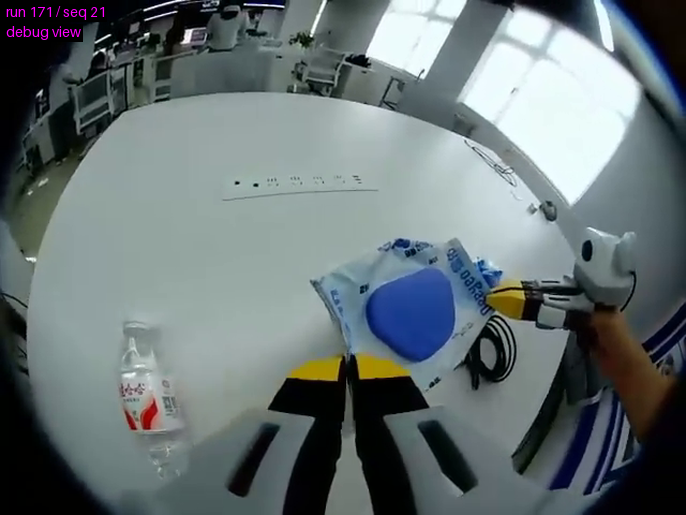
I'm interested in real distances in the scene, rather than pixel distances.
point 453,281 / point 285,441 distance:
222 mm
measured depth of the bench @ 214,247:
247 mm
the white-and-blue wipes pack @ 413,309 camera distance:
173 mm
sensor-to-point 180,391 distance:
142 mm
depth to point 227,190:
307 mm
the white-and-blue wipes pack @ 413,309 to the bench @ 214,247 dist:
238 mm
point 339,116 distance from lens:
632 mm
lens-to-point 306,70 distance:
2098 mm
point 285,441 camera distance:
48 mm
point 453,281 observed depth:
225 mm
